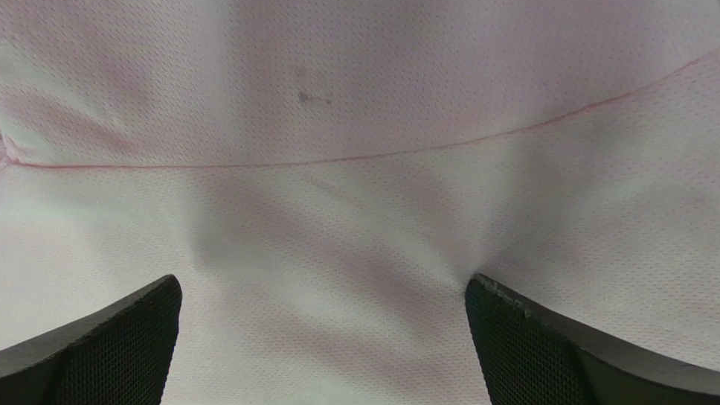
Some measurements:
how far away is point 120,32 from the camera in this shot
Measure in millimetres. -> approx. 127mm
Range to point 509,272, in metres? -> approx. 0.151m
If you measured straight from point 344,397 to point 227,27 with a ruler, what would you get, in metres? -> approx. 0.137m
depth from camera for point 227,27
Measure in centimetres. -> approx. 12.5cm
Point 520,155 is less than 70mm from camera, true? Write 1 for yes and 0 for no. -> 0
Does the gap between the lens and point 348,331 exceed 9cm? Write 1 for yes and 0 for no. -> 1
